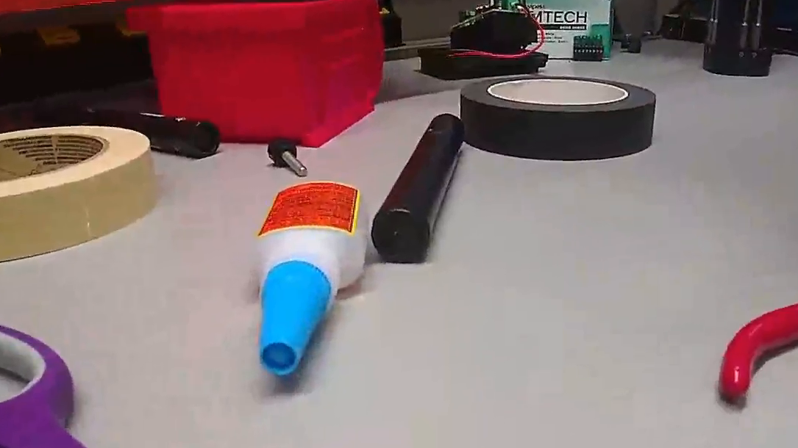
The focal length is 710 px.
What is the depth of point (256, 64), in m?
0.370
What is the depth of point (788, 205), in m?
0.311
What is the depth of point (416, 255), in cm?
24.6
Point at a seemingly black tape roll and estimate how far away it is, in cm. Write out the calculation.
Pixel: (555, 119)
Edge pixels: (461, 117), (653, 117)
Size in the image = 653 − 461 = 192 px
True size ≈ 10.4 cm
Depth = focal length × true size ÷ size in the image = 710 × 10.4 ÷ 192 = 38.5 cm
